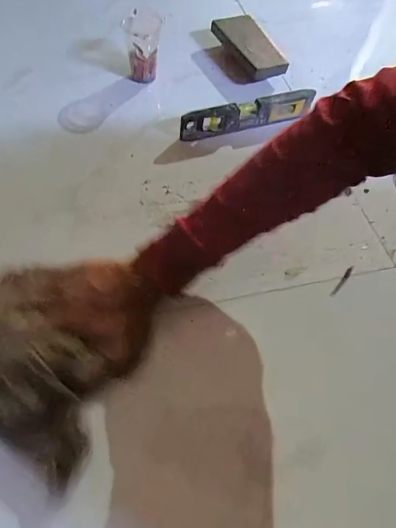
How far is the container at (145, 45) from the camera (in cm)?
59.4
